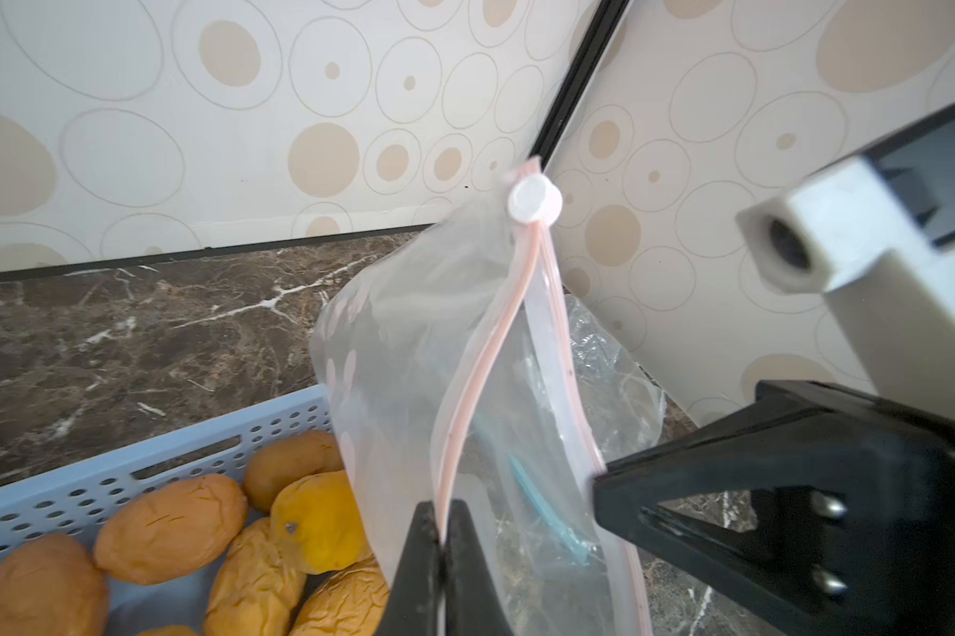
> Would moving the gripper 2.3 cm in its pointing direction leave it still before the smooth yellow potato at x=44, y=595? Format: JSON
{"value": true}
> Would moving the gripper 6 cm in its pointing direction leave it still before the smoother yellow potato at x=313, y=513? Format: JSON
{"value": true}
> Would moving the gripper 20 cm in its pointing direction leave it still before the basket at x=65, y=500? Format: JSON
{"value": false}
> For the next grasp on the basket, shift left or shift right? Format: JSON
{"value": "left"}
